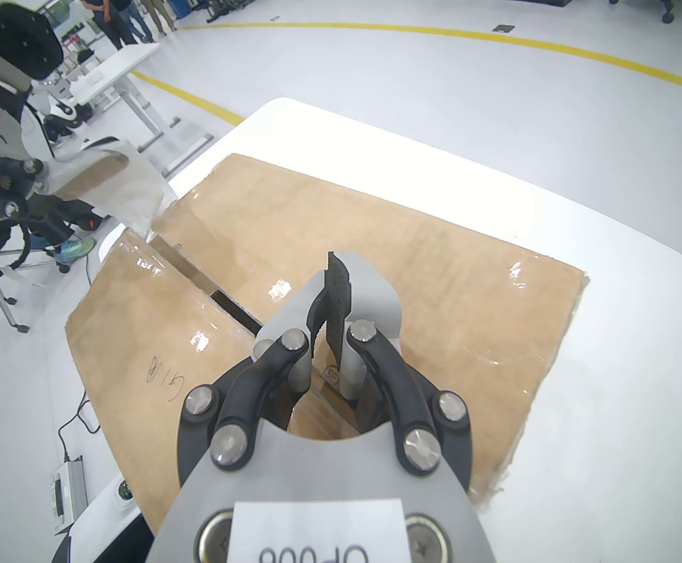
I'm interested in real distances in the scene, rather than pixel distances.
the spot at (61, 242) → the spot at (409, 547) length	2344 mm
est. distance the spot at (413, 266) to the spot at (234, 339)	115 mm
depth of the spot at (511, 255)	132 mm
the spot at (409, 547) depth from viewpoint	45 mm
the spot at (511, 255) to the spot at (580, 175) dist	1292 mm
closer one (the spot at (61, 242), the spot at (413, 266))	the spot at (413, 266)
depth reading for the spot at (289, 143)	538 mm
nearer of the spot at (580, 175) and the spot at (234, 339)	the spot at (234, 339)
